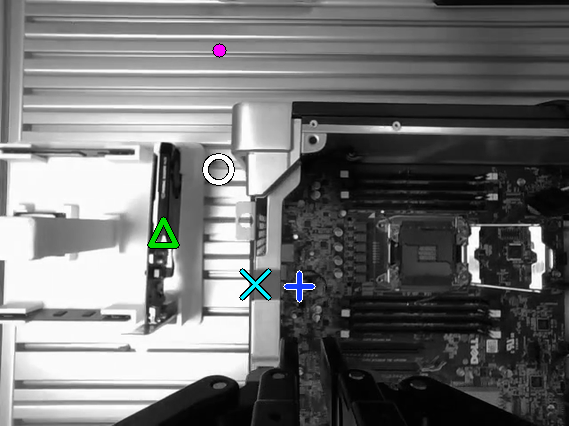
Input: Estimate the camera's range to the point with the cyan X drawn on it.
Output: 21.4 cm
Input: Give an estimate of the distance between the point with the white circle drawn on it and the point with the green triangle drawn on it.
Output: 10.9 cm
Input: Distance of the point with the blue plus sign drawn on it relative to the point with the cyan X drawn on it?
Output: 14.1 cm
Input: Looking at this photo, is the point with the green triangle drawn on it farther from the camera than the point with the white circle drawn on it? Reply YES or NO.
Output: NO
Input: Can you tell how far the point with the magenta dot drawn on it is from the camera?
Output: 38.5 cm
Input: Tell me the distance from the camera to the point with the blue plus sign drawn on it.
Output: 34.8 cm
